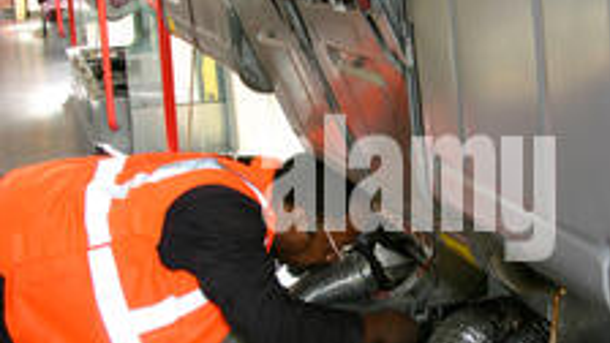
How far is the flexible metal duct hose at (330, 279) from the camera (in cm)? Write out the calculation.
Opposite edges: (297, 297), (370, 260)
Actual span ≈ 23.8 cm
Span in the image = √((370 - 297)² + (297 - 260)²) = 82 px
Focal length ≈ 1110 px
Depth = focal length · actual span / span in the image = 1110 · 23.8 / 82 = 322.2 cm
